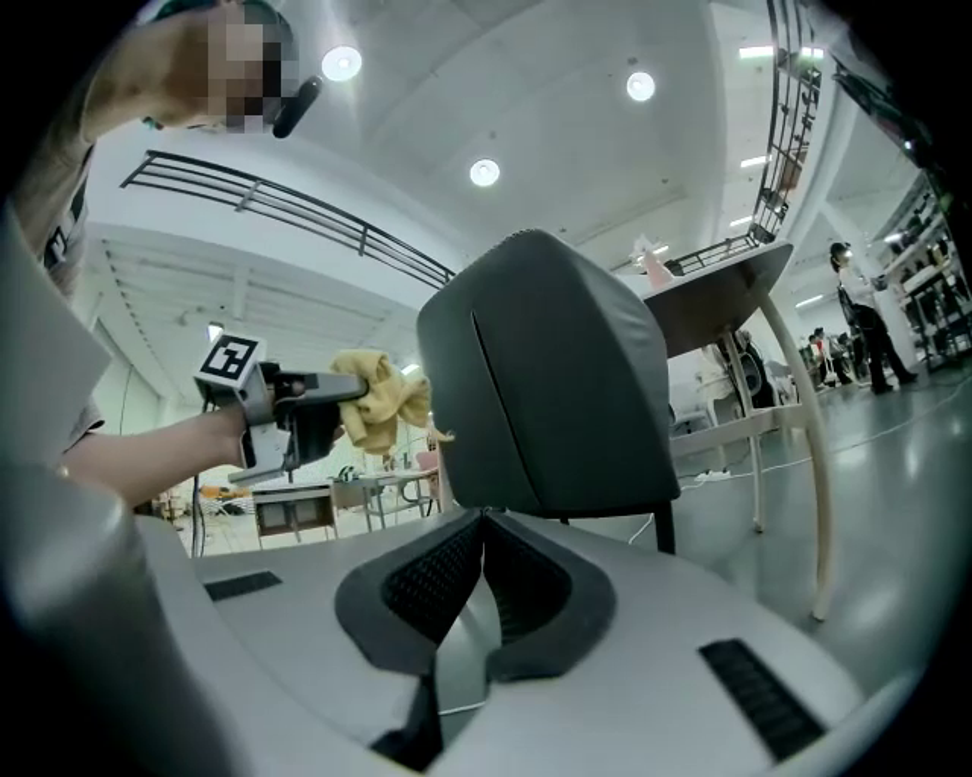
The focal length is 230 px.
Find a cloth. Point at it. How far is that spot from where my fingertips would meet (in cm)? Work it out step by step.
Where the fingertips would meet: pixel (471, 500), depth ≈ 10.7 cm
Cloth: pixel (380, 398), depth ≈ 26.8 cm
Ahead = object depth - fingertip depth = 26.8 - 10.7 = 16.1 cm
Right of the fingertips ≈ -12.3 cm
Down from the fingertips ≈ -4.6 cm
Distance = √(ahead² + right² + down²) = √(16.1² + (-12.3)² + (-4.6)²) = 20.8 cm
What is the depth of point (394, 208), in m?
3.272
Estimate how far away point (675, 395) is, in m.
2.745
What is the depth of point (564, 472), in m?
0.291
